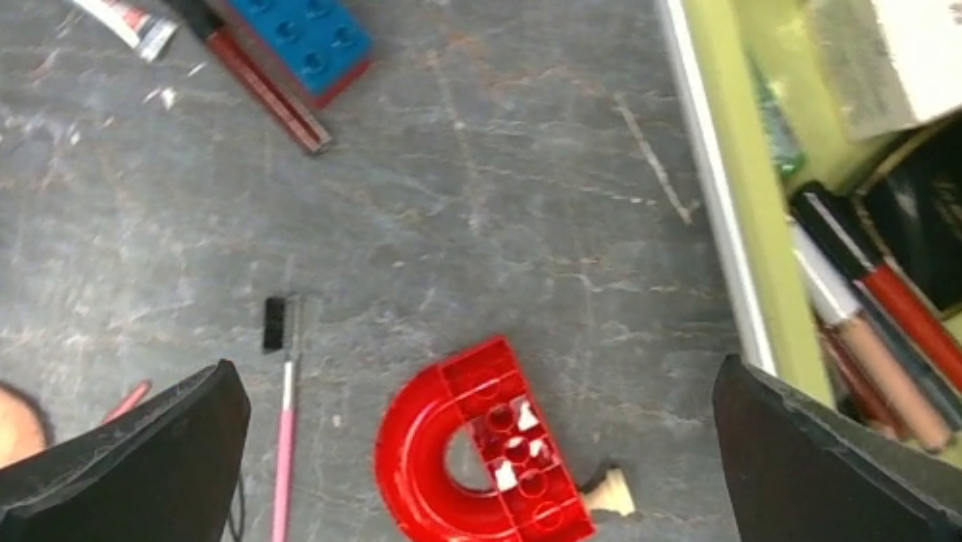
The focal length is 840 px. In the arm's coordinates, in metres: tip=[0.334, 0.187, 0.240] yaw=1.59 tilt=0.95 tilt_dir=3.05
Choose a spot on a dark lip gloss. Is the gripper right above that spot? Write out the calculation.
Dark lip gloss: at (290, 112)
Going straight down, the gripper lands at: (405, 353)
Offset right in the picture ≈ -0.051 m
Offset up in the picture ≈ 0.104 m
Picture right, in the arm's axes = (cos(yaw), sin(yaw)) = (cos(1.59), sin(1.59)) = (-0.019, 1.000)
Picture up, in the arm's axes = (-sin(yaw), cos(yaw)) = (-1.000, -0.019)
Move = offset right × picture right + offset up × picture up = -0.051 × (-0.019, 1.000) + 0.104 × (-1.000, -0.019) = (-0.103, -0.053) m
Goal = tip + move = (0.334, 0.187) + (-0.103, -0.053) = (0.231, 0.134) m
Distance to move = √((-0.103)² + (-0.053)²) = 0.116 m
Lined up (within 0.02 m)? 0.116 ≥ 0.02, so no
